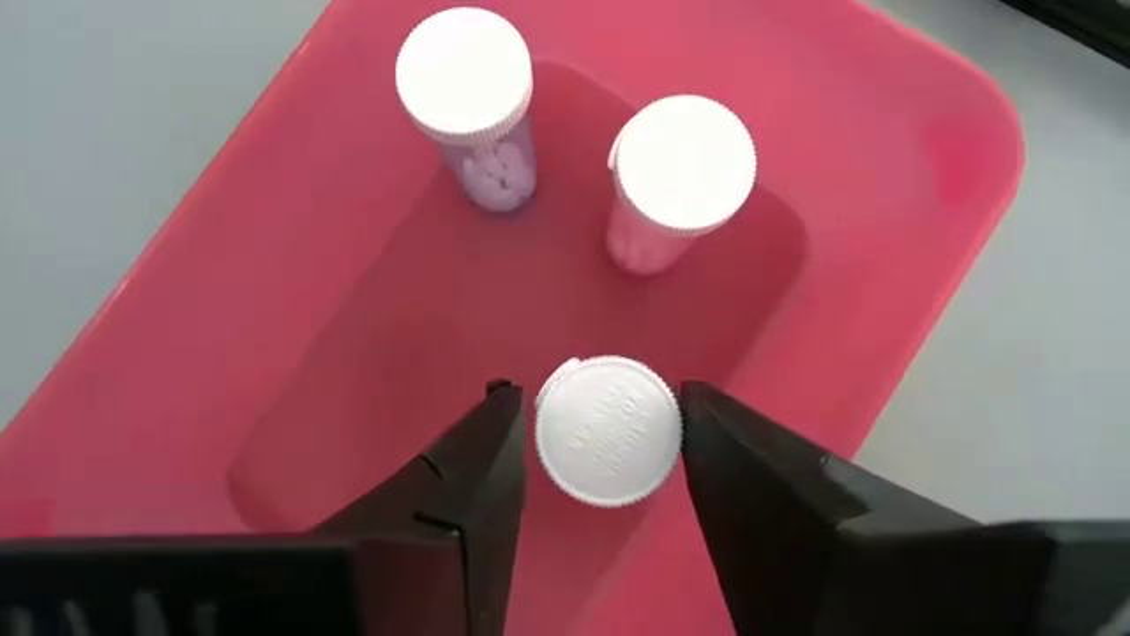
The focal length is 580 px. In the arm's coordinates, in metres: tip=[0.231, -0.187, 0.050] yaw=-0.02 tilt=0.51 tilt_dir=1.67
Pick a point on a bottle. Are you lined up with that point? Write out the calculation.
Bottle: at (606, 433)
Spot straight below the gripper: (619, 418)
Error right in the picture ≈ -0.002 m
Error up in the picture ≈ -0.003 m
Picture right, in the arm's axes = (cos(yaw), sin(yaw)) = (cos(-0.02), sin(-0.02)) = (1.000, -0.020)
Picture up, in the arm's axes = (-sin(yaw), cos(yaw)) = (0.020, 1.000)
Move = error right * picture right + error up * picture up = -0.002 * (1.000, -0.020) + (-0.003) * (0.020, 1.000) = (-0.002, -0.003) m
New position = tip + move = (0.231, -0.187) + (-0.002, -0.003) = (0.229, -0.190) m
Length of the move = sqrt((-0.002)^2 + (-0.003)^2) = 0.004 m
Lined up (within 0.02 m)? 0.004 < 0.02, so yes
